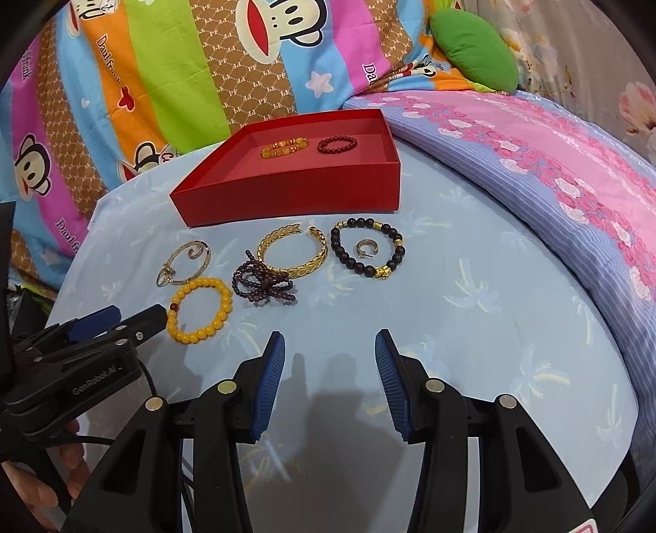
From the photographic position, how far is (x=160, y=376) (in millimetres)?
149

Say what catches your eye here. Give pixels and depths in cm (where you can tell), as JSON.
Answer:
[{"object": "yellow bead bracelet", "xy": [226, 304]}, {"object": "green cushion", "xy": [472, 49]}, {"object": "pink floral quilt", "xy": [533, 164], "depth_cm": 21.5}, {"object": "purple bead strand", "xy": [263, 283]}, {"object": "black bead bracelet", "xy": [367, 248]}, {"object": "dark red bead bracelet", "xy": [337, 144]}]

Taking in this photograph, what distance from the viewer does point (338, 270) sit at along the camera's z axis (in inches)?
7.56

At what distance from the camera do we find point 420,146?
0.986ft

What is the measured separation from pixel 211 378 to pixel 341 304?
10.2 centimetres

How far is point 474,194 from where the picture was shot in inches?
9.26

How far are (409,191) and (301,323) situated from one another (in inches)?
7.14

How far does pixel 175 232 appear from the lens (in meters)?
0.271

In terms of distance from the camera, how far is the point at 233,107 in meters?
0.396

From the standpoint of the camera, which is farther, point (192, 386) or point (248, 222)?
point (248, 222)

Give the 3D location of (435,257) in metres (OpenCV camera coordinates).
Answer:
(0.083, -0.014, 0.186)

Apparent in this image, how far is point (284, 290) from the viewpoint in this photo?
0.182 metres

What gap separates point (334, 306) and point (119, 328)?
0.140m

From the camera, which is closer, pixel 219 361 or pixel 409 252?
pixel 219 361

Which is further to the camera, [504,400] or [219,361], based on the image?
[219,361]

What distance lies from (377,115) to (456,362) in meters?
0.383

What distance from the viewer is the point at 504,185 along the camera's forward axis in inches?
7.83

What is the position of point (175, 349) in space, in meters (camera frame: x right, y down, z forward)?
(-0.118, 0.056, 0.163)
